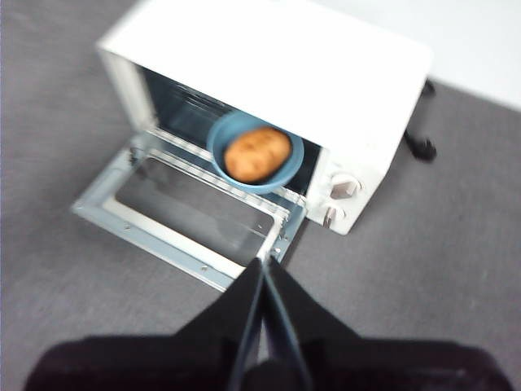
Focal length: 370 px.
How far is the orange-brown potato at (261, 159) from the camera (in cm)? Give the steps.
Actual size ≈ 6.4 cm
Opposite edges: (241, 135), (273, 173)
Size in the image = √((273 − 241)² + (173 − 135)²) = 50 px
Depth = focal length × actual size / size in the image = 370 × 6.4 / 50 = 47.4 cm
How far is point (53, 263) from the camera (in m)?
0.52
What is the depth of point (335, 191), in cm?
42.8
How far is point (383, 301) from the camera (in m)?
0.52
